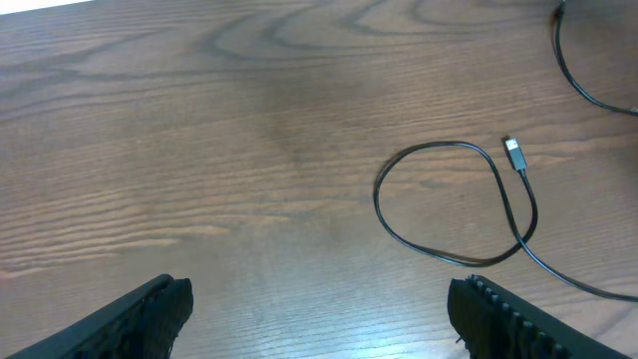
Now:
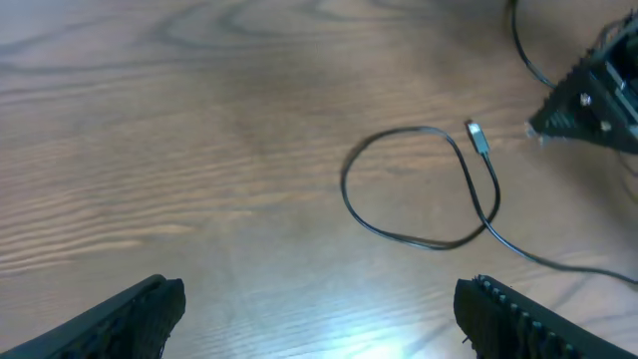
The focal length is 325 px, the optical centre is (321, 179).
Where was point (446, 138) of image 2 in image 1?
[481, 153]
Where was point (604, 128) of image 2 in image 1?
moved
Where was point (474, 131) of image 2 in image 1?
[511, 147]
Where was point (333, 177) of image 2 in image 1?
[366, 187]
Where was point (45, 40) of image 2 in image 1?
[106, 50]
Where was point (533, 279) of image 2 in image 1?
[572, 304]
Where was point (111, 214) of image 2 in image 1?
[154, 213]
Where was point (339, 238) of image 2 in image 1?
[369, 249]
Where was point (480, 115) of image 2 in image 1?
[519, 131]
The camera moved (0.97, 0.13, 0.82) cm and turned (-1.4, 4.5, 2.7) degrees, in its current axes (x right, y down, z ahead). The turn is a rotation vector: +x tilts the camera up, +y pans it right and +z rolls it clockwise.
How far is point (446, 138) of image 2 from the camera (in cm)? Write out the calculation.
In image 1: (481, 153)
Lens distortion: small
With the camera's turn undone = (481, 153) rotated by (1.4, -4.5, -2.7) degrees = (449, 139)
Shift in x = 449 - 446 = 3 px, too small to triangulate
Depth ≈ 42.2 cm
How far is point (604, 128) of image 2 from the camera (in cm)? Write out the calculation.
In image 1: it moved, so can't triangulate
Depth ≈ 20.1 cm
